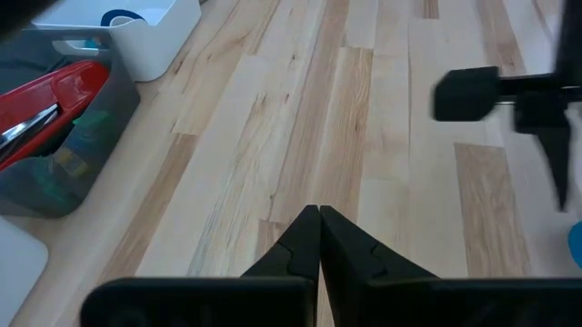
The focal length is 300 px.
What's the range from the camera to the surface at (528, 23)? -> approx. 39.3 cm
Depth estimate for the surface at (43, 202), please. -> approx. 25.5 cm
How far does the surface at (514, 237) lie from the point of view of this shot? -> approx. 23.7 cm
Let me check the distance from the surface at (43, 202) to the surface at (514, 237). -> approx. 40.0 cm
